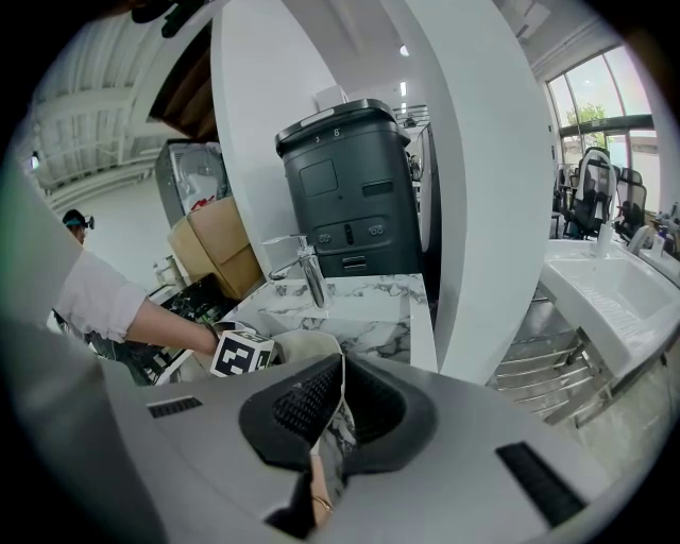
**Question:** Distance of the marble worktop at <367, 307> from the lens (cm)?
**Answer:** 34.0 centimetres

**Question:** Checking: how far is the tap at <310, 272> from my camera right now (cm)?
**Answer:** 33.3 centimetres

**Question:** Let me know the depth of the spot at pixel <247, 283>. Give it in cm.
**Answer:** 80.0 centimetres

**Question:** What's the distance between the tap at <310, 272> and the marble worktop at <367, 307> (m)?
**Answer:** 0.141 metres

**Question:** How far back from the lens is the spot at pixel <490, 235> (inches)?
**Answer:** 9.7 inches

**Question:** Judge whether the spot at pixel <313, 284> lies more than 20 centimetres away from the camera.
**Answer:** yes

